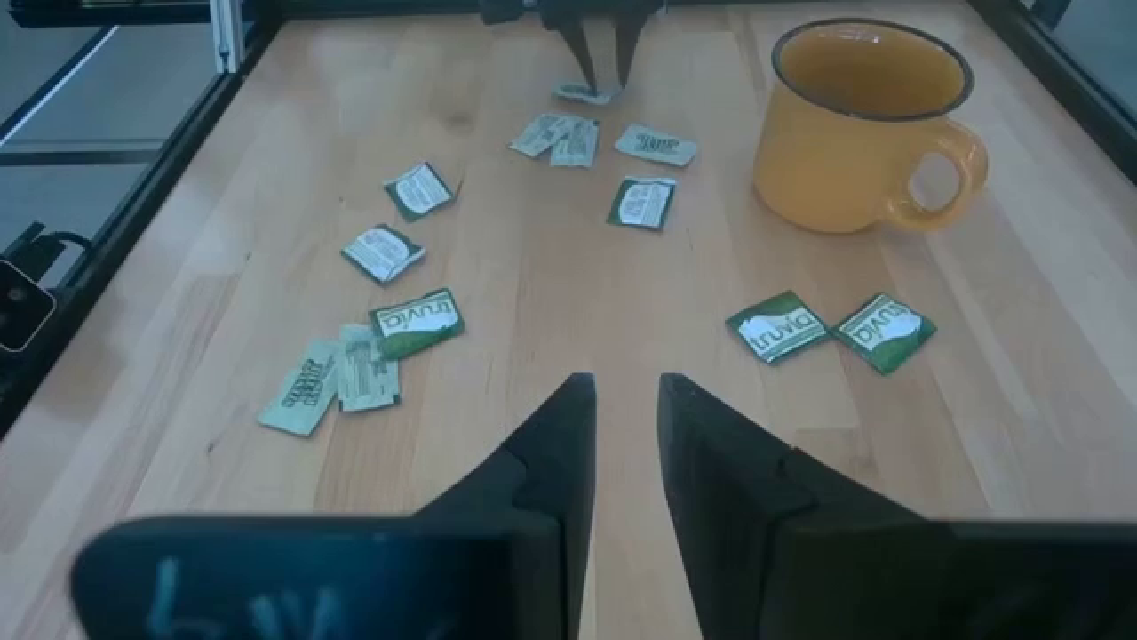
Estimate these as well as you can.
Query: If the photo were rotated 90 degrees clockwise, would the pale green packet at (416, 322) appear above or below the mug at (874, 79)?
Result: above
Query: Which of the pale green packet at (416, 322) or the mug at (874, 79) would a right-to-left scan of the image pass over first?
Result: the mug
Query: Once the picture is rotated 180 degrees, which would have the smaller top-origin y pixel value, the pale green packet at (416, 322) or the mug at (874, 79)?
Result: the pale green packet
